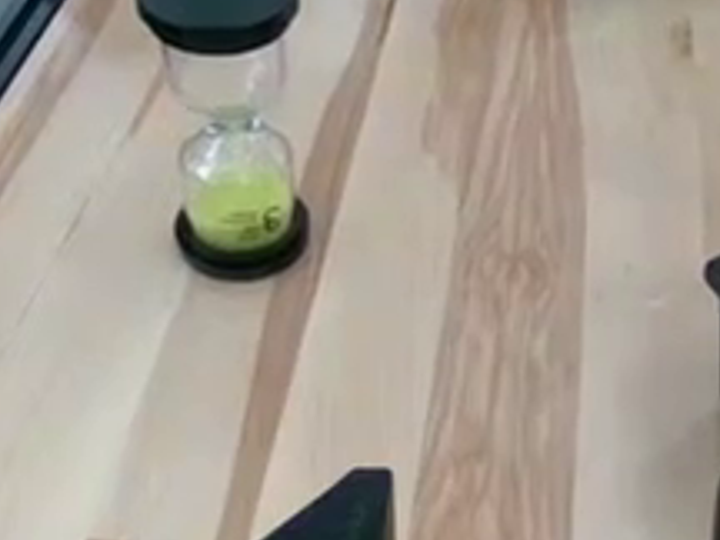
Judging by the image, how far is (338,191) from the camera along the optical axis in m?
0.408

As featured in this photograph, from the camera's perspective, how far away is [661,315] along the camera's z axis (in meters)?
0.364

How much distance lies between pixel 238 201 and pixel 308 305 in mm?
41

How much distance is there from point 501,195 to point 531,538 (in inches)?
5.80

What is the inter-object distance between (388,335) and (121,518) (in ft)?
0.337

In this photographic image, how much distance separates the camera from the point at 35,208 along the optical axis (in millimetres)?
402

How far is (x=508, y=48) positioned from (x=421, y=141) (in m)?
0.076

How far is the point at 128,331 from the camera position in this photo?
360mm

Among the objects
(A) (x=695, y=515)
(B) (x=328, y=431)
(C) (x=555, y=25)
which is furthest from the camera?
(C) (x=555, y=25)

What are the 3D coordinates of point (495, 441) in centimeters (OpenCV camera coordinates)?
(4.2, 5.3, 32.7)

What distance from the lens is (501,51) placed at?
0.473m

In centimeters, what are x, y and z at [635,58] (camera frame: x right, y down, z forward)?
(12.1, -9.2, 47.2)

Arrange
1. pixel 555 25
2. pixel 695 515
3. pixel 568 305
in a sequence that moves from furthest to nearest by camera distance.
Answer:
pixel 555 25, pixel 568 305, pixel 695 515

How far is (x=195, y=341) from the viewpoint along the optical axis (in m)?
0.356

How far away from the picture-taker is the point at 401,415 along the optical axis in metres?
0.334

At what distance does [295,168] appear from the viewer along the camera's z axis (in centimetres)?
41.8

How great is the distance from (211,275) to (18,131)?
113mm

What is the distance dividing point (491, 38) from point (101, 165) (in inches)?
7.01

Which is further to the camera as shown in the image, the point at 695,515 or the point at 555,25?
the point at 555,25

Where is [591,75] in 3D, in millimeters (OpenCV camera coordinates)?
(100, -83, 462)

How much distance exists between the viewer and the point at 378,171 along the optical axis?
1.365 ft

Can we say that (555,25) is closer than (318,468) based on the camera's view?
No
